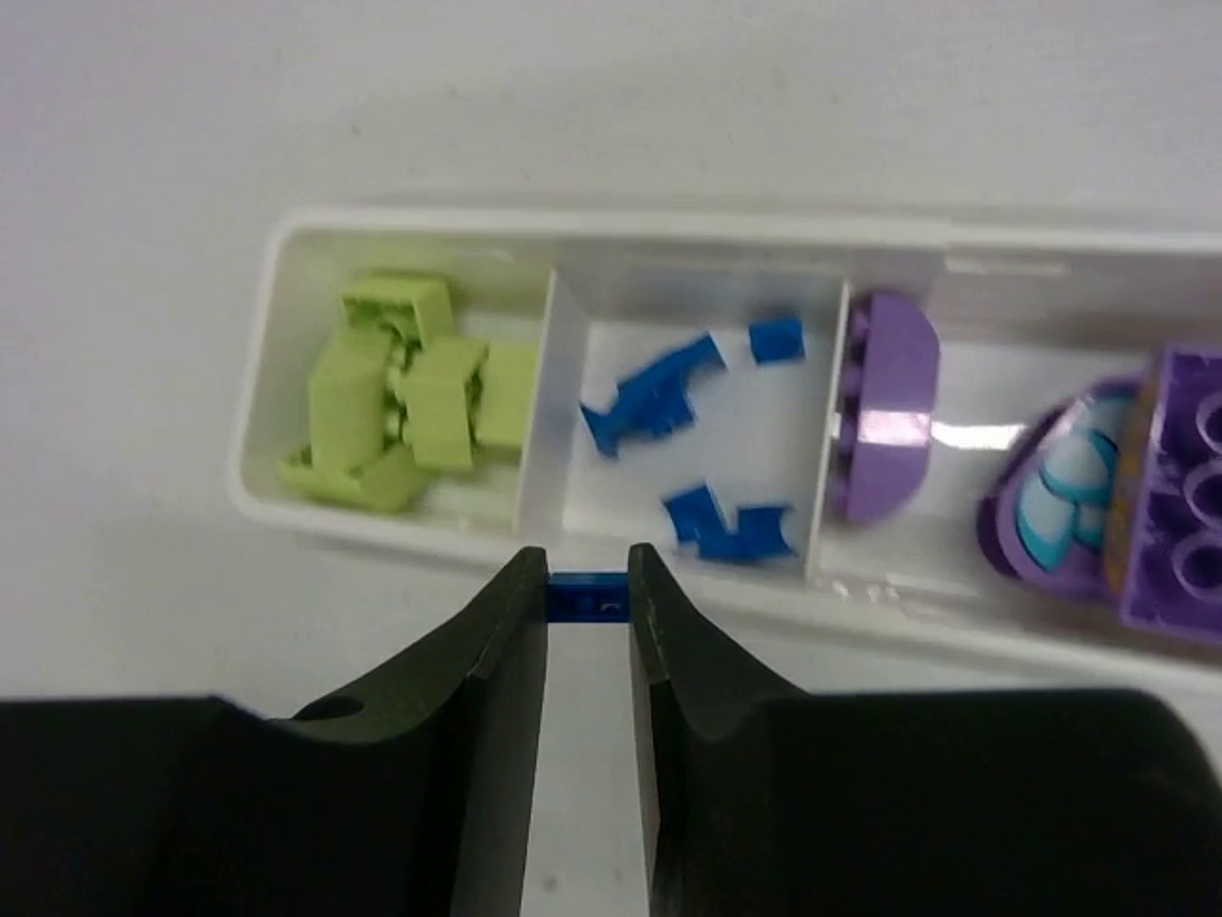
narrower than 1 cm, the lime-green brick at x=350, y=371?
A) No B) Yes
A
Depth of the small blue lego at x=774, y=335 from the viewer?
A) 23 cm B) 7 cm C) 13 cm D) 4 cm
A
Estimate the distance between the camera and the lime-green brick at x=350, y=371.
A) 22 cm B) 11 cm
A
